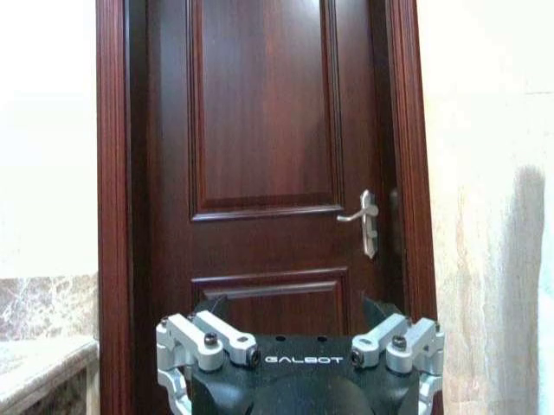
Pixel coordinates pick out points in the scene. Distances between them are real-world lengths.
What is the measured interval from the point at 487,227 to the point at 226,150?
2.416 feet

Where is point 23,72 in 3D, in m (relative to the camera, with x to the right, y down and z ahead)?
(-0.676, -0.262, 0.728)

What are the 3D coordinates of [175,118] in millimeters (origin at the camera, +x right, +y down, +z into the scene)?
(-317, -194, 823)

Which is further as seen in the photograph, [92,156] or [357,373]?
[92,156]

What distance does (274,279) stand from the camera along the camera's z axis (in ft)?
2.668

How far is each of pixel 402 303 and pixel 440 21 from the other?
1.950ft

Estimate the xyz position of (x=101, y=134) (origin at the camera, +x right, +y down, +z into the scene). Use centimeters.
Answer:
(-45.9, -13.7, 70.6)

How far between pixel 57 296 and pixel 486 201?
3.621ft

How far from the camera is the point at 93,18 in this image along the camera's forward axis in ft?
2.470

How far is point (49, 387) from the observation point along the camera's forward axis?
1.669ft

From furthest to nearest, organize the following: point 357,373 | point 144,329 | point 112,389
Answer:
1. point 144,329
2. point 112,389
3. point 357,373

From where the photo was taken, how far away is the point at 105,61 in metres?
0.722

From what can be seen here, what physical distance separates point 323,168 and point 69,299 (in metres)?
0.702

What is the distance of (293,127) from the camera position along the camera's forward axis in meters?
0.847

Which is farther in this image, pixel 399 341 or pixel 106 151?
pixel 106 151

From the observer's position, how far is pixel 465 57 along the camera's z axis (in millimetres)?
786

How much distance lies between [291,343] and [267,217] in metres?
0.688

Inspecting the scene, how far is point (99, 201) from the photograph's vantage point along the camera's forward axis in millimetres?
691

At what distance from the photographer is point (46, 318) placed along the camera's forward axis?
0.659 m

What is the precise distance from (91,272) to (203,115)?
42.7cm

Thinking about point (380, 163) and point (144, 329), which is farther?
point (380, 163)

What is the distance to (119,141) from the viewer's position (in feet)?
2.312

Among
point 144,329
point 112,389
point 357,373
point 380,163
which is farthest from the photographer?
point 380,163
